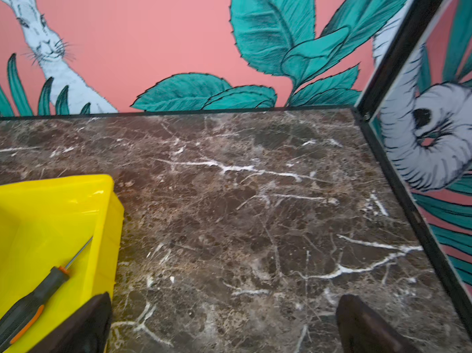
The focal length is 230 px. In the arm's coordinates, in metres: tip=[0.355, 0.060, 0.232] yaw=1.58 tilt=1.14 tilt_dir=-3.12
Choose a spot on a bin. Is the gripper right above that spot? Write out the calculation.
Bin: at (48, 181)
Spot straight below the gripper: (225, 346)
Offset right in the image: about -0.234 m
Offset up in the image: about 0.166 m
Image right, in the arm's axes = (cos(yaw), sin(yaw)) = (cos(1.58), sin(1.58)) = (-0.009, 1.000)
Image up, in the arm's axes = (-sin(yaw), cos(yaw)) = (-1.000, -0.009)
Move = offset right * image right + offset up * image up = -0.234 * (-0.009, 1.000) + 0.166 * (-1.000, -0.009) = (-0.164, -0.235) m
Target = tip + move = (0.355, 0.060) + (-0.164, -0.235) = (0.191, -0.175) m
Length of the move = sqrt((-0.164)^2 + (-0.235)^2) = 0.287 m
Lined up (within 0.02 m)? 0.287 >= 0.02, so no
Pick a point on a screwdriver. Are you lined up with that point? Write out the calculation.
Screwdriver: at (30, 302)
Spot straight below the gripper: (225, 346)
Offset right in the image: about -0.223 m
Offset up in the image: about 0.037 m
Image right, in the arm's axes = (cos(yaw), sin(yaw)) = (cos(1.58), sin(1.58)) = (-0.009, 1.000)
Image up, in the arm's axes = (-sin(yaw), cos(yaw)) = (-1.000, -0.009)
Move = offset right * image right + offset up * image up = -0.223 * (-0.009, 1.000) + 0.037 * (-1.000, -0.009) = (-0.035, -0.223) m
Target = tip + move = (0.355, 0.060) + (-0.035, -0.223) = (0.320, -0.163) m
Length of the move = sqrt((-0.035)^2 + (-0.223)^2) = 0.226 m
Lined up (within 0.02 m)? 0.226 >= 0.02, so no
